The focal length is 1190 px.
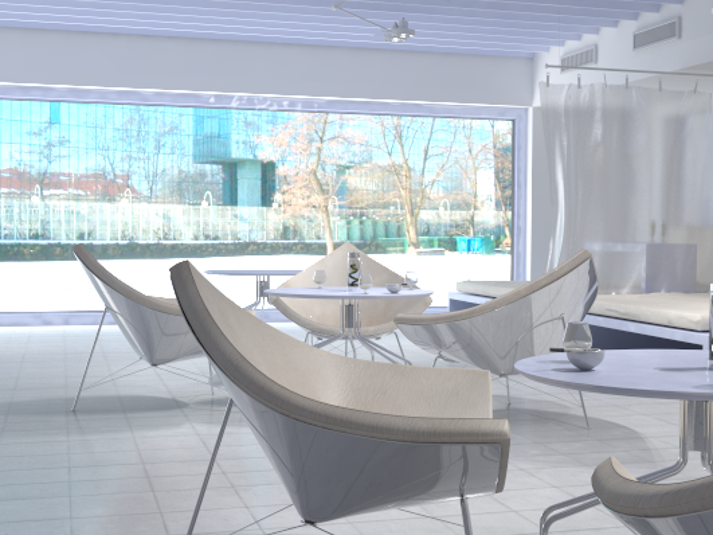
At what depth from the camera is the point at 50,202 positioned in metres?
11.8

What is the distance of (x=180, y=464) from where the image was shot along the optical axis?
4.25 m

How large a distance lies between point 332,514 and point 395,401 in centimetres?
58

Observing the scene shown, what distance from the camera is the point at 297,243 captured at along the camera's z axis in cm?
1242

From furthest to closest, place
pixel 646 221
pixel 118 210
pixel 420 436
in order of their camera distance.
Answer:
pixel 118 210, pixel 646 221, pixel 420 436

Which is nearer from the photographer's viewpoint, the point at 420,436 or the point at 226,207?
the point at 420,436

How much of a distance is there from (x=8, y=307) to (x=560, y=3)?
6.25 m

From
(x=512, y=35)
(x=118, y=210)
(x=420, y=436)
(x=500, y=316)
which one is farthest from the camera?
(x=118, y=210)

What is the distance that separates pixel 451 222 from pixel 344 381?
32.4ft

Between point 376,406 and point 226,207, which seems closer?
point 376,406

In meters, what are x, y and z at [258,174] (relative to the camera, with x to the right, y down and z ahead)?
(-0.99, -0.95, 12.31)

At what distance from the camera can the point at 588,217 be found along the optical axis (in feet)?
27.1

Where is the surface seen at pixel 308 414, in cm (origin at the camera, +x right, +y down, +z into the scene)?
(-9, 28, 227)

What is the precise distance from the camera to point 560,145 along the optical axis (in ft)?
26.8

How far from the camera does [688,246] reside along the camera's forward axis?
27.7ft

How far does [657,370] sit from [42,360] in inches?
225

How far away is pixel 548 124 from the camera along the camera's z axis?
26.8ft

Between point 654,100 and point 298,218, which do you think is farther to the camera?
point 298,218

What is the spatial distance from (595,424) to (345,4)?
15.4ft

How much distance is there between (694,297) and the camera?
774 centimetres

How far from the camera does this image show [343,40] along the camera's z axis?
10.6 meters

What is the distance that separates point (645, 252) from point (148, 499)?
539cm

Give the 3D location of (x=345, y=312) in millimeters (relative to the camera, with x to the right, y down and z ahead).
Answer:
(-49, 218, 5785)
